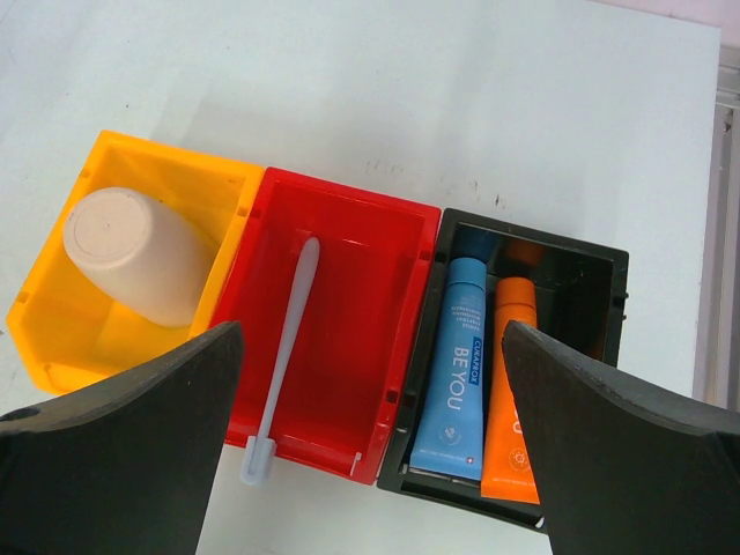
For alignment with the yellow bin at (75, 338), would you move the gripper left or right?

Left.

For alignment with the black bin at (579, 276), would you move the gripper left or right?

Right.

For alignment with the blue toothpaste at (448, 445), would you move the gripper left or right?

Right.

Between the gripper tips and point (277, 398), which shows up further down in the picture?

Point (277, 398).

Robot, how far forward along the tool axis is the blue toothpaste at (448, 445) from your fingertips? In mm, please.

~16 mm.

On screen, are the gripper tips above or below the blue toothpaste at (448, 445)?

Above.

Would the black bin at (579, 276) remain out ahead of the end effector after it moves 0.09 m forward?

Yes.

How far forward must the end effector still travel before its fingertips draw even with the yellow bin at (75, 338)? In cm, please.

~8.9 cm.

